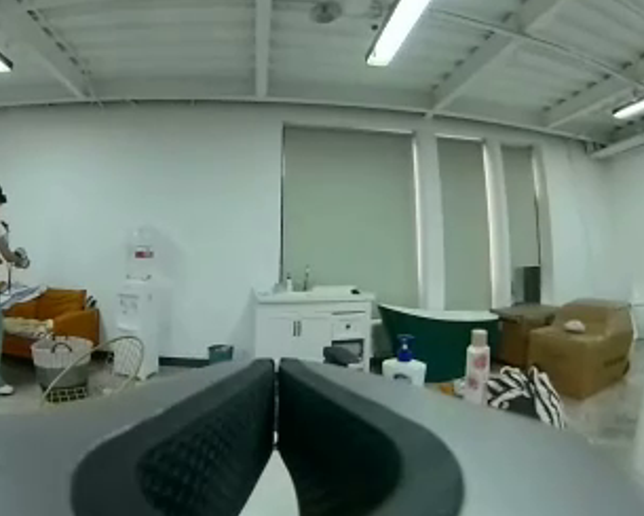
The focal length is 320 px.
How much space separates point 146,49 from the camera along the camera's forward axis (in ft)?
7.037

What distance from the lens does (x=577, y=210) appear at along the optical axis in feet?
12.422

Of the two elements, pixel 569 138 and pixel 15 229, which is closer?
pixel 15 229

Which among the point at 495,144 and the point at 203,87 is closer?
the point at 203,87

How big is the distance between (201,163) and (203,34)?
1.256 meters

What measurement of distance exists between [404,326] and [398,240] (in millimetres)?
1022

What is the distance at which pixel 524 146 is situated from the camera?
12.291ft

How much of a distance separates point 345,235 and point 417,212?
0.873 meters

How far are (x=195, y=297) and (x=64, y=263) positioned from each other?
1420 mm

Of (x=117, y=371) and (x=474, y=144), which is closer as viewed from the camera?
(x=117, y=371)

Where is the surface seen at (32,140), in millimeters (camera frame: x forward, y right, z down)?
(2494, -3157, -1192)

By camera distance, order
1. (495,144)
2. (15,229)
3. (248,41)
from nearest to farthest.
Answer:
(248,41) → (15,229) → (495,144)

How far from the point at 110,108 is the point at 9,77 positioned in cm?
127.9

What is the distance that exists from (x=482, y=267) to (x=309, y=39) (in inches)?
121.26

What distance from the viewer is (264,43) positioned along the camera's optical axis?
6.640 feet

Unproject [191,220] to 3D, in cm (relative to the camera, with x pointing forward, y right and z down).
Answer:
(292.0, -127.2, -34.1)

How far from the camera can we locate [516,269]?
12.220 ft

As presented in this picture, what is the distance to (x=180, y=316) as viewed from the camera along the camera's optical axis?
113.71 inches

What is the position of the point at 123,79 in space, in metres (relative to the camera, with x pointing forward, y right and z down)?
(2.562, -2.030, -1.804)

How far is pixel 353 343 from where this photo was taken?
2740 millimetres

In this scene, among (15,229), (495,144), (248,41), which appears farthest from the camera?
(495,144)

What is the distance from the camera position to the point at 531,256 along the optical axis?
12.349ft

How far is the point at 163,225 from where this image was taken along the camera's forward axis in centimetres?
285.8
